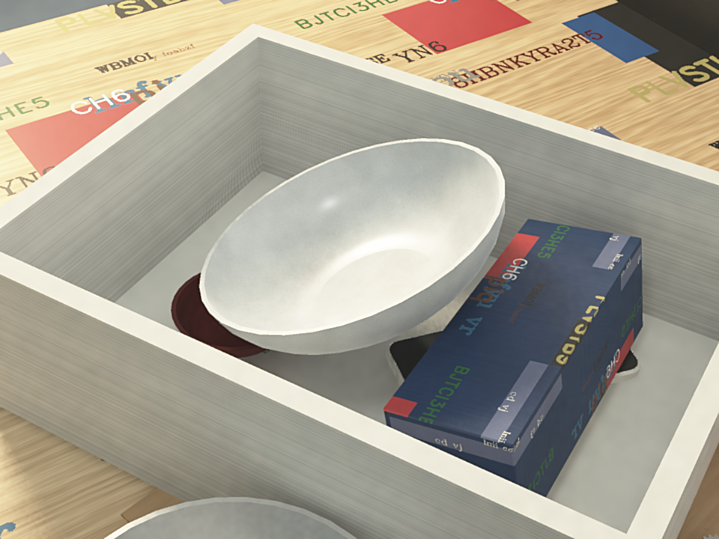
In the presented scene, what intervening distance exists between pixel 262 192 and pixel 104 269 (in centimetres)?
16.4

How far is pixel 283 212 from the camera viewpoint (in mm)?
754

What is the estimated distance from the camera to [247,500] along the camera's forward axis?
569mm

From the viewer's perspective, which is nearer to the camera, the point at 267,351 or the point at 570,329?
the point at 570,329

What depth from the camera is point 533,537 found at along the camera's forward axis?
1.624 ft

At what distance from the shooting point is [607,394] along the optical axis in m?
0.706

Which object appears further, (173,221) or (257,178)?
(257,178)

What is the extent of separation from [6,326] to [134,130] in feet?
0.505

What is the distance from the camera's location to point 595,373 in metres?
0.661

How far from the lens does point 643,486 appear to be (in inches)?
25.67

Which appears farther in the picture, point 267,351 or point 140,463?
point 267,351

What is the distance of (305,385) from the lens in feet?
2.312

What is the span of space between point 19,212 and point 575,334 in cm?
32.1

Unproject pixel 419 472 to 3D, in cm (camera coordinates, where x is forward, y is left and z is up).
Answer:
(51.1, -2.7, -9.2)

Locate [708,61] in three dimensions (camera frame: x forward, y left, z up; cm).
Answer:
(103.4, -32.0, 19.1)

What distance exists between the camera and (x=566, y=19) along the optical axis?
108.9 centimetres

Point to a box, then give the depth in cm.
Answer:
(528, 354), 61.9 cm

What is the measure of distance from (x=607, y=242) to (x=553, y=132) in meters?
0.080
